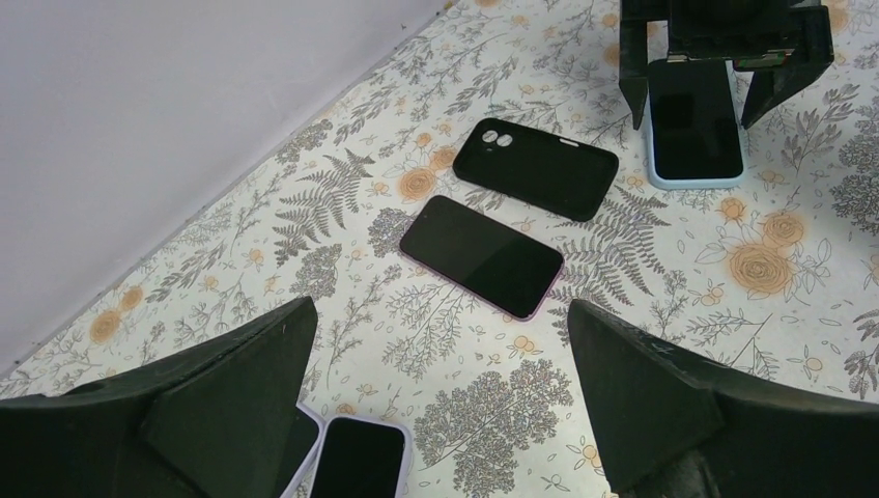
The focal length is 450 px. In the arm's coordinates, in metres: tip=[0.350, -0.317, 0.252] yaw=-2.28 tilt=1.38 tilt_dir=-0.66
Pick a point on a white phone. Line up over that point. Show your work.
White phone: at (364, 453)
Where the gripper would land: (511, 417)
Gap right in the picture ≈ -0.118 m
Gap up in the picture ≈ -0.025 m
Picture right, in the arm's axes = (cos(yaw), sin(yaw)) = (cos(-2.28), sin(-2.28)) = (-0.651, -0.759)
Picture up, in the arm's axes = (-sin(yaw), cos(yaw)) = (0.759, -0.651)
Move = gap right · picture right + gap up · picture up = -0.118 · (-0.651, -0.759) + (-0.025) · (0.759, -0.651) = (0.058, 0.106) m
Target = tip + move = (0.350, -0.317) + (0.058, 0.106) = (0.408, -0.211) m
Length of the move = √(0.058² + 0.106²) = 0.121 m
Lined up before the move (within 0.02 m)? 0.121 ≥ 0.02, so no
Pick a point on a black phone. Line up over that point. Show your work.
Black phone: at (492, 259)
Where the gripper would land: (511, 417)
Gap right in the picture ≈ -0.005 m
Gap up in the picture ≈ 0.132 m
Picture right, in the arm's axes = (cos(yaw), sin(yaw)) = (cos(-2.28), sin(-2.28)) = (-0.651, -0.759)
Picture up, in the arm's axes = (-sin(yaw), cos(yaw)) = (0.759, -0.651)
Move = gap right · picture right + gap up · picture up = -0.005 · (-0.651, -0.759) + 0.132 · (0.759, -0.651) = (0.103, -0.082) m
Target = tip + move = (0.350, -0.317) + (0.103, -0.082) = (0.453, -0.399) m
Length of the move = √(0.103² + (-0.082)²) = 0.132 m
Lined up before the move (within 0.02 m)? 0.132 ≥ 0.02, so no
